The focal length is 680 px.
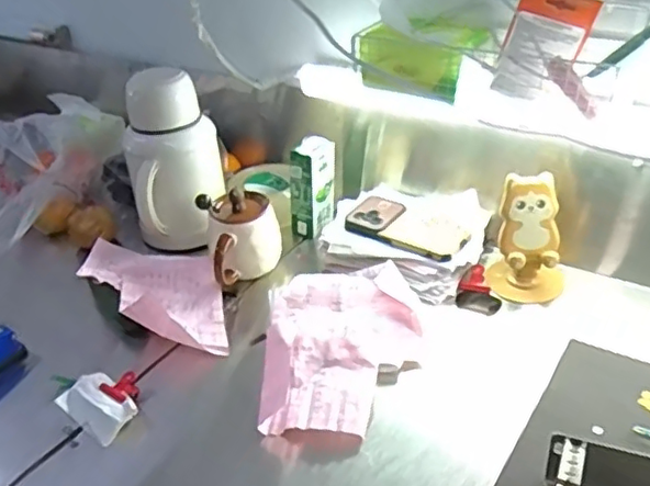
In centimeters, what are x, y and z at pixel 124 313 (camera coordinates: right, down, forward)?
(-23.6, 8.3, 79.8)

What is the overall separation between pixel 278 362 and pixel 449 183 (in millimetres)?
419

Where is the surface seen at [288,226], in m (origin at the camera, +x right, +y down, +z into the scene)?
(-0.055, -0.025, 1.010)

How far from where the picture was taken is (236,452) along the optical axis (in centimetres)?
103.5

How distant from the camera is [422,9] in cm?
84.5

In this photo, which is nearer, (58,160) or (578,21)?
(578,21)

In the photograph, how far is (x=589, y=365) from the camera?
70.7cm

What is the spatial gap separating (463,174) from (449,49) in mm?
256

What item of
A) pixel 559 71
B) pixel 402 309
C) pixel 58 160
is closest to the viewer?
pixel 559 71

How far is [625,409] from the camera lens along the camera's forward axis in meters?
0.658

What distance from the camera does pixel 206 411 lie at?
99.7cm

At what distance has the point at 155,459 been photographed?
2.435ft

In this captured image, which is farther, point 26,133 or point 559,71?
point 26,133

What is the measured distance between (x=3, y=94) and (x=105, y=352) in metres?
0.848

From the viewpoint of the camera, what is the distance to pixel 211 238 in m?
0.901

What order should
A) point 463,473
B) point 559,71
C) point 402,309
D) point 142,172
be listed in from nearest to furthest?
point 463,473, point 559,71, point 402,309, point 142,172

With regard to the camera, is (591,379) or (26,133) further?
(26,133)

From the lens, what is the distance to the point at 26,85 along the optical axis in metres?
1.457

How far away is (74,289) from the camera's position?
90.3 centimetres

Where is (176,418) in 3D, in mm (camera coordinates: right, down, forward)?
(-168, 198, 764)

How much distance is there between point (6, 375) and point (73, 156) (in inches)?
15.03

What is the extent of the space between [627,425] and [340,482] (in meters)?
0.279

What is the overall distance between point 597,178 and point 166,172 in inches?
21.59
